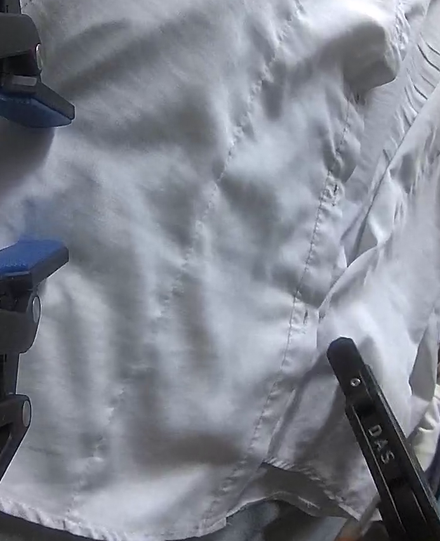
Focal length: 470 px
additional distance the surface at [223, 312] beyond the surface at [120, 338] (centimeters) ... 4.0
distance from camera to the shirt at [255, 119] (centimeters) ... 20.6
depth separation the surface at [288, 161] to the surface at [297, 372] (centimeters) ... 3.8
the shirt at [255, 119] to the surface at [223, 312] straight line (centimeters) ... 8.9
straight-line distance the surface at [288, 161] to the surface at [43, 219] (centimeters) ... 13.3
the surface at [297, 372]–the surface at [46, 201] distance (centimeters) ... 18.2
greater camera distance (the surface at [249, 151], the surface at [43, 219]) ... surface at [249, 151]
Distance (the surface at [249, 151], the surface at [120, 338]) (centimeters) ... 10.0
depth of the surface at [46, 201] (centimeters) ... 14.3
